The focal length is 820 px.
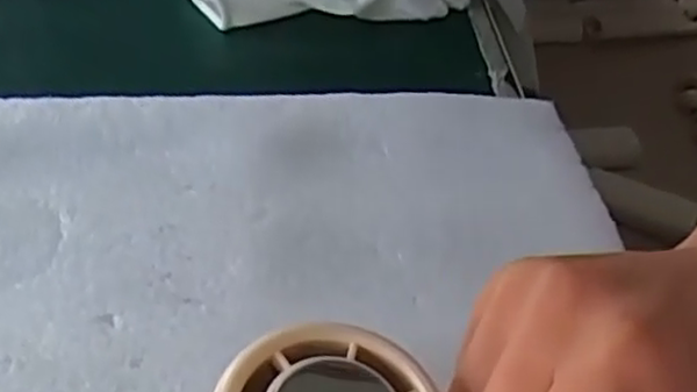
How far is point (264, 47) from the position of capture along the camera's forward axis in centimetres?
46.3

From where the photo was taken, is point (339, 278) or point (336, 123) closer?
point (339, 278)

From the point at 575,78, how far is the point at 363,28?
1.346 feet

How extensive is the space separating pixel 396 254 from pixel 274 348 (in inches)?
4.47

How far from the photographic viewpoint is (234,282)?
0.928 feet

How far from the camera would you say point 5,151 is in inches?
13.17

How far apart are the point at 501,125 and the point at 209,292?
16.1 centimetres

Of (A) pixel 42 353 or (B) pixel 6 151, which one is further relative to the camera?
(B) pixel 6 151

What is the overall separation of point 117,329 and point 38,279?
1.59 inches

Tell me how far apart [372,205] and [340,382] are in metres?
0.139

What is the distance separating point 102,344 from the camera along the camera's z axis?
0.261 meters

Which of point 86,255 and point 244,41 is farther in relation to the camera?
point 244,41

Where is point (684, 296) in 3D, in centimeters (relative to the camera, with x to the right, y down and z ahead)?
(7.5, 2.2, 18.1)

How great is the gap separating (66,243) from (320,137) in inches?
4.51

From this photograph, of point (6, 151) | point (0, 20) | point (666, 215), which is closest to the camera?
point (6, 151)

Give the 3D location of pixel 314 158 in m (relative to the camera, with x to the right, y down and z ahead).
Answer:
(-0.014, -0.015, 0.345)

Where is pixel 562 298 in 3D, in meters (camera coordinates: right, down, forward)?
(0.048, 0.023, 0.181)

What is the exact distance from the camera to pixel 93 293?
10.96 inches

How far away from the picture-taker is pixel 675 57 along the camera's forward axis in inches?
31.96

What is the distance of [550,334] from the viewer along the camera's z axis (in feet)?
0.586

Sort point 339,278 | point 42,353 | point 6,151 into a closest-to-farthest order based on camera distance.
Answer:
point 42,353 < point 339,278 < point 6,151

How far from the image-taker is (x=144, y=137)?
34.9cm

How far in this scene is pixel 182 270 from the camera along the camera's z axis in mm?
288
